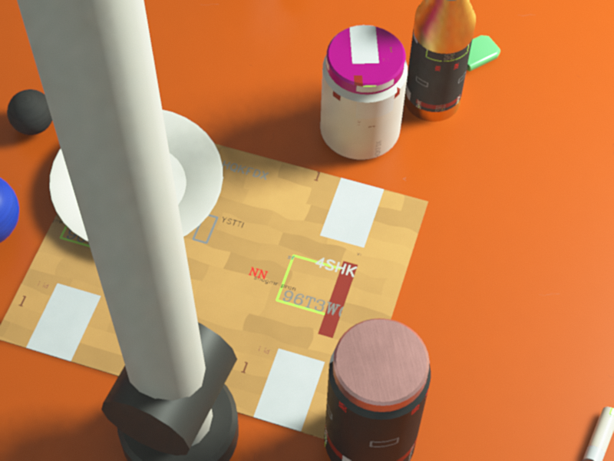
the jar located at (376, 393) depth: 85 cm.
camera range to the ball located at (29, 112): 112 cm.
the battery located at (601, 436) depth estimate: 99 cm.
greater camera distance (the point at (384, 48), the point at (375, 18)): The point at (375, 18).
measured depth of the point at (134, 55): 57 cm.
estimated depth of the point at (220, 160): 112 cm.
